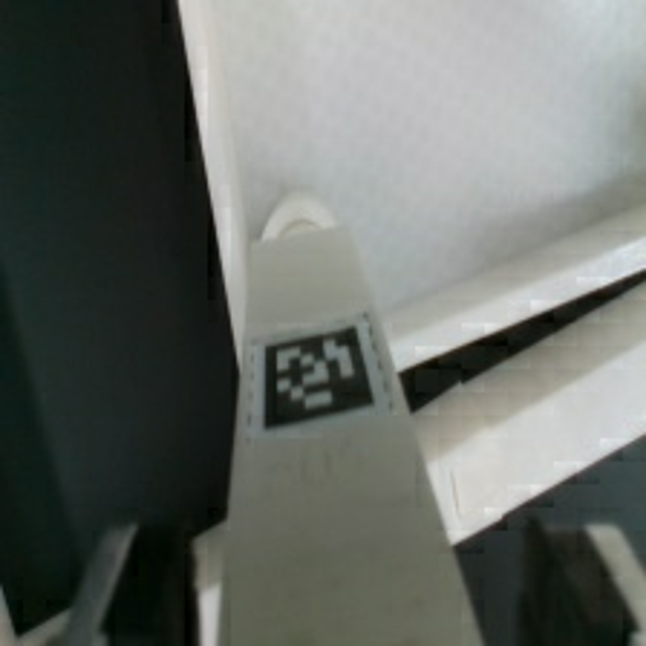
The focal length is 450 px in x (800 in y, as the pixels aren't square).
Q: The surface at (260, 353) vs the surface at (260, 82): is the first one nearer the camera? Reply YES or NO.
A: YES
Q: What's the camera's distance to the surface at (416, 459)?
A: 0.072 m
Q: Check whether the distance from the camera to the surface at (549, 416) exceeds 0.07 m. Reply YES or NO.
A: YES
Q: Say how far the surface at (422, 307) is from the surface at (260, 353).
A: 0.102 m
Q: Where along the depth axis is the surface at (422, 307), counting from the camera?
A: 0.183 m
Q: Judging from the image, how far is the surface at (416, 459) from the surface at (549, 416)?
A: 0.119 m
